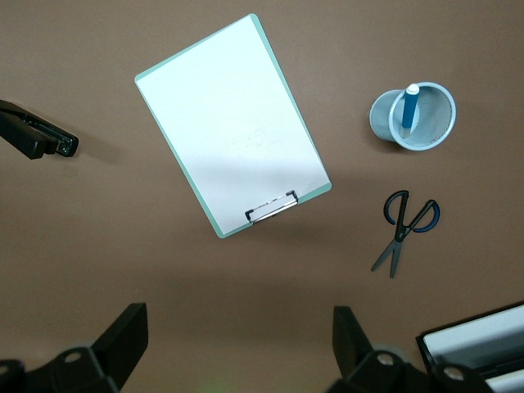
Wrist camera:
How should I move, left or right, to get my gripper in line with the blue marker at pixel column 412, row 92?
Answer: The answer is right.
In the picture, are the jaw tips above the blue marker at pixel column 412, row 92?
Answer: No.
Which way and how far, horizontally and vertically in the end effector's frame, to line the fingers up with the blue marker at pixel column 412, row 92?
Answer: It's 201 mm to the right and 166 mm up.
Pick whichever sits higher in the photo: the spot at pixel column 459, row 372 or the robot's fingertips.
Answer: The robot's fingertips are higher in the photo.
